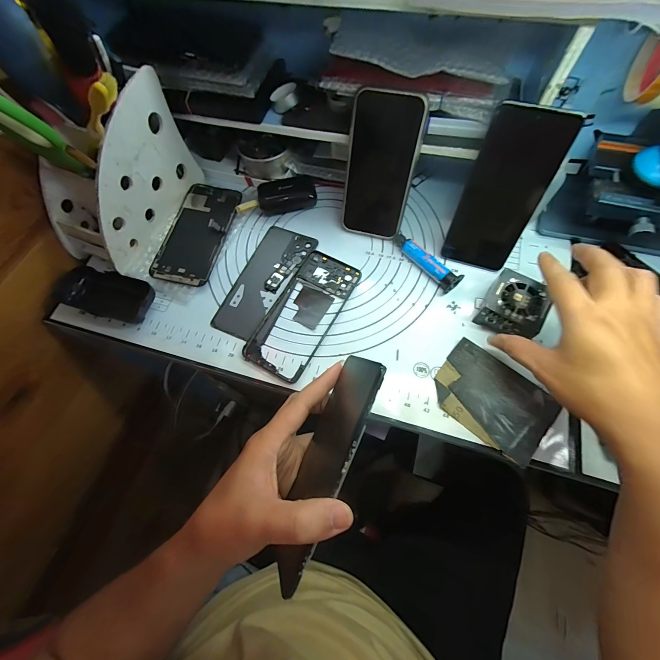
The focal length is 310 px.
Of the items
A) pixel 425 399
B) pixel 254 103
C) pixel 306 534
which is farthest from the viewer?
pixel 254 103

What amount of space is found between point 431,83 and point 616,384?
300mm

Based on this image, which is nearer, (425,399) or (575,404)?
(575,404)

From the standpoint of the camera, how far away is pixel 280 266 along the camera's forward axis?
0.39m

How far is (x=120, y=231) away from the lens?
0.35 m

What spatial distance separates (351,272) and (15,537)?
563mm

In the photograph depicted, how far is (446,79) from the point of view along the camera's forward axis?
29.0 centimetres

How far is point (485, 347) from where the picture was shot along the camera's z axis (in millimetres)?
329

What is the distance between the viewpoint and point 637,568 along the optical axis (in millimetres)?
206

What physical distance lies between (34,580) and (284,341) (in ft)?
1.75

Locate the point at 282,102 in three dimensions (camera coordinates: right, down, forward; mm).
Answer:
(-55, -264, 358)

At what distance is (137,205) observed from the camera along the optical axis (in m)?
0.36

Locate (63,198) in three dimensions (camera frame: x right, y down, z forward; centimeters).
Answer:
(-30.2, -14.9, 35.0)

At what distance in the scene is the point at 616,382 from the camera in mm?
201

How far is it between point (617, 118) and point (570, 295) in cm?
27.3

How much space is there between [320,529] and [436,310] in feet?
0.85

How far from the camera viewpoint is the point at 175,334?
359mm

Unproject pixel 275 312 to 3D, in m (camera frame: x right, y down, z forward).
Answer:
(-0.064, -0.020, 0.363)

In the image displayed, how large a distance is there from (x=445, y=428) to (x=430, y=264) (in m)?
0.18

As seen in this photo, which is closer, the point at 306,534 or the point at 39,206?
the point at 306,534

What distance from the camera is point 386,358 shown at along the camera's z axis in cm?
33.5

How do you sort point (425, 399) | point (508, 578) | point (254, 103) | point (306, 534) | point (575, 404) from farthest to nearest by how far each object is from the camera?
point (508, 578), point (254, 103), point (425, 399), point (575, 404), point (306, 534)
